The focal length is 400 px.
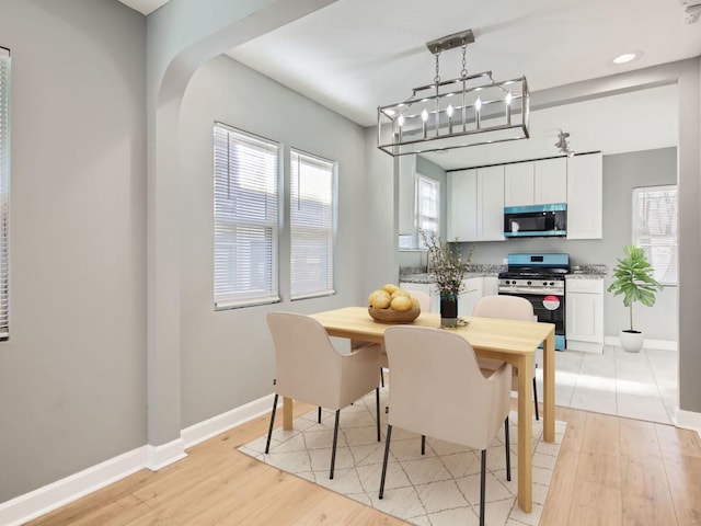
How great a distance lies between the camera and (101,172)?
206 cm

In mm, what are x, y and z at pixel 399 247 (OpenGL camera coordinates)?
(546, 178, -4477)

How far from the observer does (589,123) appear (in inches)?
157

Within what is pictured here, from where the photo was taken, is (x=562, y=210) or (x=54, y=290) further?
(x=562, y=210)

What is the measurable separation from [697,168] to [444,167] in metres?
3.47

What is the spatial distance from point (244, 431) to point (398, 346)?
1489 mm

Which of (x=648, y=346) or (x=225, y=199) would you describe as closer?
(x=225, y=199)

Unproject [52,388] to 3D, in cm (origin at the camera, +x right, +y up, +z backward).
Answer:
(-141, -59, -188)

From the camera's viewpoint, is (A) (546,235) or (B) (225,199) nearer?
(B) (225,199)

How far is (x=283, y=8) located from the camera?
1.66m

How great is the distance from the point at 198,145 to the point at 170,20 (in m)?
0.69

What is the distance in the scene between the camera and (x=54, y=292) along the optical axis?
74.6 inches

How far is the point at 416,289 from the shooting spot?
13.8ft

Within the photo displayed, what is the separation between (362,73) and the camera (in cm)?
295

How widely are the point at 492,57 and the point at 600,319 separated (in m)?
3.58

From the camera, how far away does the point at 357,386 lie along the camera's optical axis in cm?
226

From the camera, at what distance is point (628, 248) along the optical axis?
15.6ft

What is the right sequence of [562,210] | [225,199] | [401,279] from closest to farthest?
[225,199] < [401,279] < [562,210]

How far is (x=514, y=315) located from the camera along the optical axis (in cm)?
285

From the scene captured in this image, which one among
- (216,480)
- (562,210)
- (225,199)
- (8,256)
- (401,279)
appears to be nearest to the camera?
(8,256)

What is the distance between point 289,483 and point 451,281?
4.53ft

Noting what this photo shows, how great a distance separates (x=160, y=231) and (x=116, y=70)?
34.4 inches

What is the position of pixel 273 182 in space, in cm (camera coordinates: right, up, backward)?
(-60, 63, -313)
